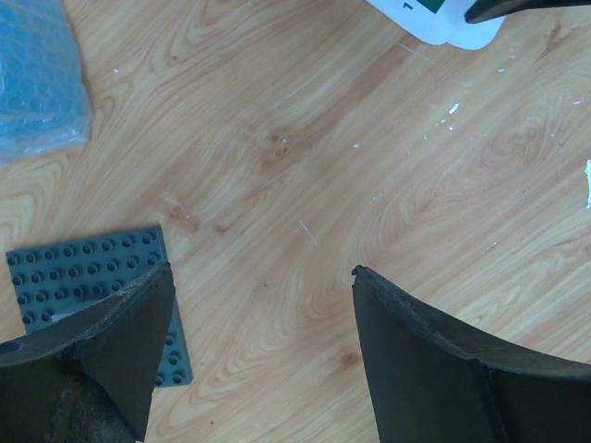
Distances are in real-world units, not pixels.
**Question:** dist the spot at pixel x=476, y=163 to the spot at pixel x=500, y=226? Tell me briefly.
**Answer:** Close to 5 centimeters.

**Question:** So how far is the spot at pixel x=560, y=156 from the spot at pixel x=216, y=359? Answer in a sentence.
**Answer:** It comes to 29 centimeters.

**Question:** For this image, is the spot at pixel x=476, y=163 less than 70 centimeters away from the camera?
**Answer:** Yes.

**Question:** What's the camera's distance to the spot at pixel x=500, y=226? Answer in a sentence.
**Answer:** It's roughly 29 centimeters from the lens.

